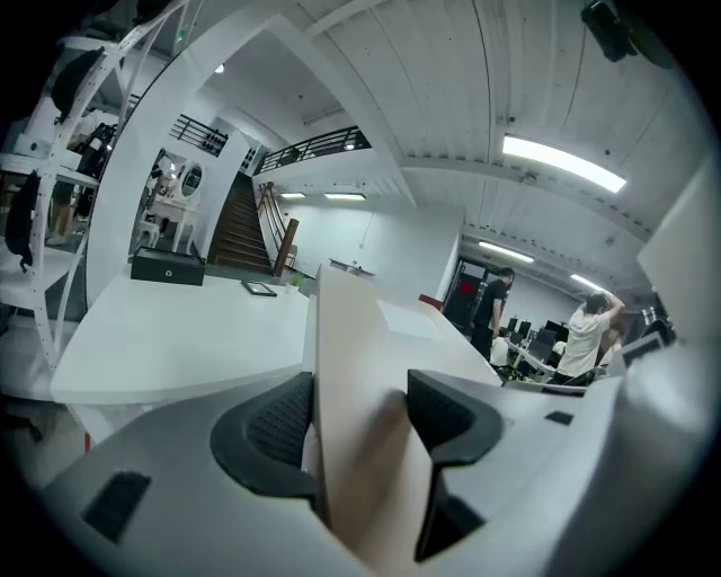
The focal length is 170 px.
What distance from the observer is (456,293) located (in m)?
5.164

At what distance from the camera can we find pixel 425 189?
282.6 centimetres

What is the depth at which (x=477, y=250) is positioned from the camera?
13.473ft

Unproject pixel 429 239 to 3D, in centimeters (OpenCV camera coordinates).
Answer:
(139.8, -100.7, 316.4)

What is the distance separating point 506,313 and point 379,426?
235.19 inches

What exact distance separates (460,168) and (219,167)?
3694mm

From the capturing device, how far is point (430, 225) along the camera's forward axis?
10.370 ft

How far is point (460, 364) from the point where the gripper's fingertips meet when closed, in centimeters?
9.0

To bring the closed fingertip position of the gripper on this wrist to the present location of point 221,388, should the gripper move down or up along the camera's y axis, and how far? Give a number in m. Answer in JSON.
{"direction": "down", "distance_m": 0.106}

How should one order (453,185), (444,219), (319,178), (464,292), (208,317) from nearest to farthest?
(208,317) < (453,185) < (444,219) < (319,178) < (464,292)

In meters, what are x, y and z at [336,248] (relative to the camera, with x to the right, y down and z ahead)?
(-0.585, -1.059, 4.227)

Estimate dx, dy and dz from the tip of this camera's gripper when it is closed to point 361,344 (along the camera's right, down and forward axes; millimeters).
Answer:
(-7, -15, 6)

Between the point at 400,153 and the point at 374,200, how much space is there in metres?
1.769

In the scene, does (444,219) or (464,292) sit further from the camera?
(464,292)

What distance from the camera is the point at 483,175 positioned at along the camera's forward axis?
1616mm

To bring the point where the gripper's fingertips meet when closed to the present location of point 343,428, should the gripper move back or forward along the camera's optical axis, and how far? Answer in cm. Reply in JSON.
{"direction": "back", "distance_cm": 4.3}

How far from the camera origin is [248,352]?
0.312m

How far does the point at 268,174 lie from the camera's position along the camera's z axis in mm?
4411

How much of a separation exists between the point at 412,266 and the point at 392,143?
2.168 m

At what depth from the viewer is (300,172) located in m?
3.613

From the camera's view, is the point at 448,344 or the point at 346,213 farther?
the point at 346,213

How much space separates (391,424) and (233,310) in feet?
1.751

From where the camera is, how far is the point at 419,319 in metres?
0.175

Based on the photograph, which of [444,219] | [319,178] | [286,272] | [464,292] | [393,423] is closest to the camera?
[393,423]

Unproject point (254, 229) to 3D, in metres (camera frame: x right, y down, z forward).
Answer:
(-2.622, -1.519, 3.722)

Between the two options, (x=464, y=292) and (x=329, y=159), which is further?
(x=464, y=292)

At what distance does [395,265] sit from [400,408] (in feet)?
11.480
